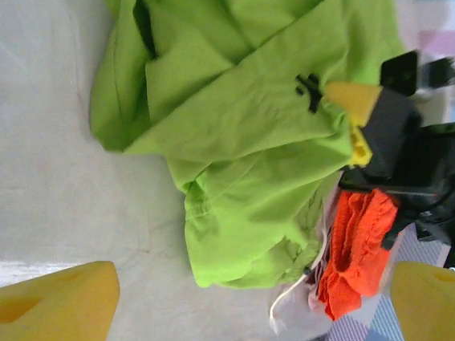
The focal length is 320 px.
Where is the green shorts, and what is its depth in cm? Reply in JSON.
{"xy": [241, 126], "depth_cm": 20.9}
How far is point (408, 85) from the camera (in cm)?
26.3
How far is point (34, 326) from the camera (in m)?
0.060
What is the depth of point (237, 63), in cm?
20.7
